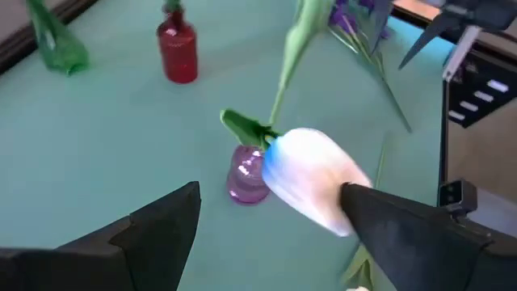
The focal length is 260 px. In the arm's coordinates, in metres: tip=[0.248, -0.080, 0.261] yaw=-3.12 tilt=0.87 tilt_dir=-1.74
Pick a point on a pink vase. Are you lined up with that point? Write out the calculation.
Pink vase: at (245, 175)
Where the gripper would land if lowered vertically: (223, 259)
Offset right in the picture ≈ 0.013 m
Offset up in the picture ≈ 0.085 m
Picture right, in the arm's axes = (cos(yaw), sin(yaw)) = (cos(-3.12), sin(-3.12)) = (-1.000, -0.022)
Picture up, in the arm's axes = (-sin(yaw), cos(yaw)) = (0.022, -1.000)
Move = offset right * picture right + offset up * picture up = 0.013 * (-1.000, -0.022) + 0.085 * (0.022, -1.000) = (-0.011, -0.085) m
Goal = tip + move = (0.248, -0.080) + (-0.011, -0.085) = (0.237, -0.165) m
Length of the move = sqrt((-0.011)^2 + (-0.085)^2) = 0.086 m
Lined up (within 0.02 m)? 0.086 >= 0.02, so no
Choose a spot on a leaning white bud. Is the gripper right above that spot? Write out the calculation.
Leaning white bud: at (324, 201)
Where the gripper would land if lowered vertically: (223, 259)
Offset right in the picture ≈ 0.021 m
Offset up in the picture ≈ 0.000 m
Picture right, in the arm's axes = (cos(yaw), sin(yaw)) = (cos(-3.12), sin(-3.12)) = (-1.000, -0.022)
Picture up, in the arm's axes = (-sin(yaw), cos(yaw)) = (0.022, -1.000)
Move = offset right * picture right + offset up * picture up = 0.021 * (-1.000, -0.022) + 0.000 * (0.022, -1.000) = (-0.021, 0.000) m
Goal = tip + move = (0.248, -0.080) + (-0.021, 0.000) = (0.227, -0.080) m
Length of the move = sqrt((-0.021)^2 + 0.000^2) = 0.021 m
Lined up (within 0.02 m)? 0.021 >= 0.02, so no
